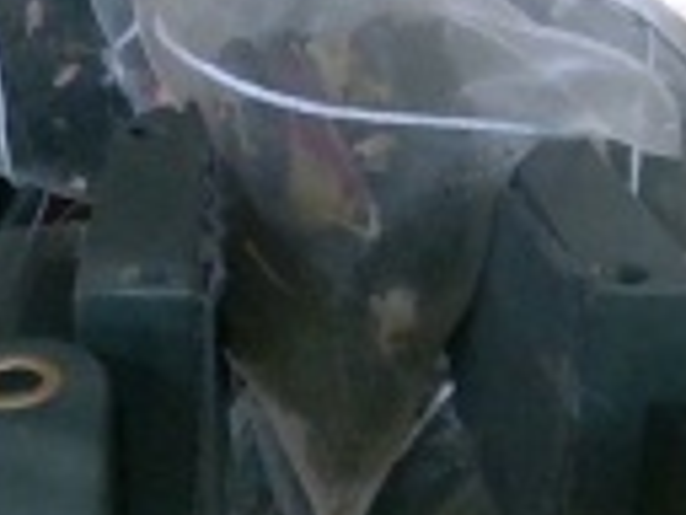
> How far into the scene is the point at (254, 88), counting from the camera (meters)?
Its depth is about 0.094 m.
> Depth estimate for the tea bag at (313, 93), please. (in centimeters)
Roughly 9.3 cm from the viewpoint.
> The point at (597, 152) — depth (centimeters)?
Looks like 9.3 cm.
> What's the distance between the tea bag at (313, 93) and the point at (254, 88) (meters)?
Just about 0.005 m.
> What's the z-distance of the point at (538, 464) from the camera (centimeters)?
Maybe 8.4 cm.
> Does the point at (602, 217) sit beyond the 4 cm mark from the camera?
yes
